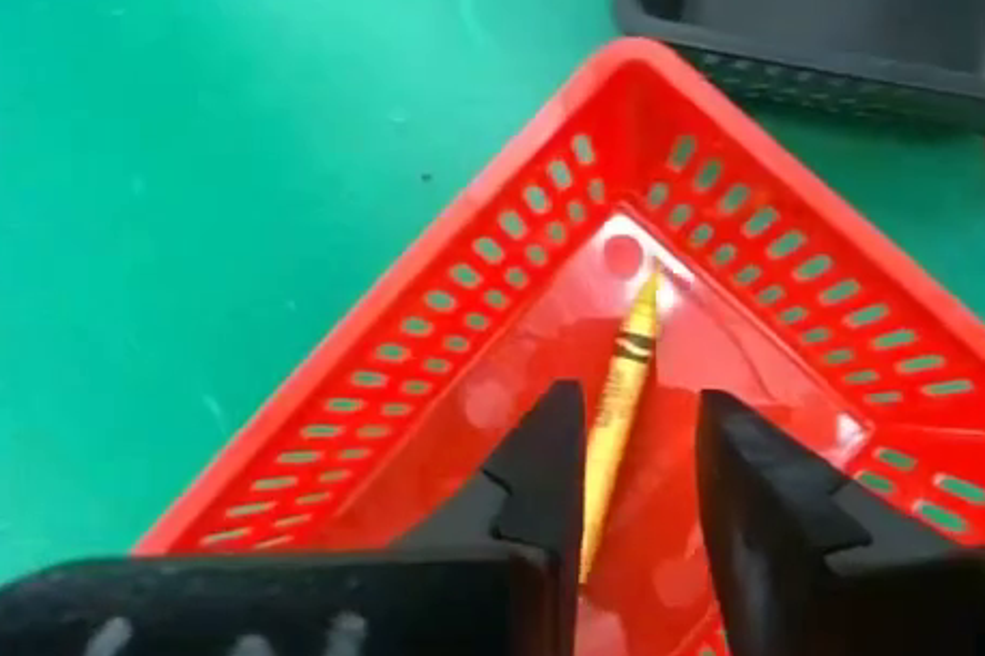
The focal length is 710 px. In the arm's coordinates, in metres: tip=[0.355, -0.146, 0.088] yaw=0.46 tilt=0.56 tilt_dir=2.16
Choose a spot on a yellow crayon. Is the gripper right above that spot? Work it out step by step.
Yellow crayon: pixel (635, 343)
Going straight down, the gripper lands at: (637, 428)
Error right in the image ~ -0.001 m
Error up in the image ~ 0.019 m
Image right, in the arm's axes = (cos(yaw), sin(yaw)) = (cos(0.46), sin(0.46)) = (0.896, 0.444)
Image up, in the arm's axes = (-sin(yaw), cos(yaw)) = (-0.444, 0.896)
Move = error right * image right + error up * image up = -0.001 * (0.896, 0.444) + 0.019 * (-0.444, 0.896) = (-0.009, 0.017) m
Target = tip + move = (0.355, -0.146) + (-0.009, 0.017) = (0.346, -0.129) m
Length of the move = sqrt((-0.009)**2 + 0.017**2) = 0.019 m
Lined up (within 0.02 m)? 0.019 < 0.02, so yes
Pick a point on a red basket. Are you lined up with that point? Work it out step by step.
Red basket: pixel (811, 323)
Going straight down, the gripper lands at: (637, 428)
Error right in the image ~ 0.039 m
Error up in the image ~ 0.022 m
Image right, in the arm's axes = (cos(yaw), sin(yaw)) = (cos(0.46), sin(0.46)) = (0.896, 0.444)
Image up, in the arm's axes = (-sin(yaw), cos(yaw)) = (-0.444, 0.896)
Move = error right * image right + error up * image up = 0.039 * (0.896, 0.444) + 0.022 * (-0.444, 0.896) = (0.025, 0.037) m
Target = tip + move = (0.355, -0.146) + (0.025, 0.037) = (0.380, -0.109) m
Length of the move = sqrt(0.025**2 + 0.037**2) = 0.045 m
Lined up (within 0.02 m)? 0.045 >= 0.02, so no
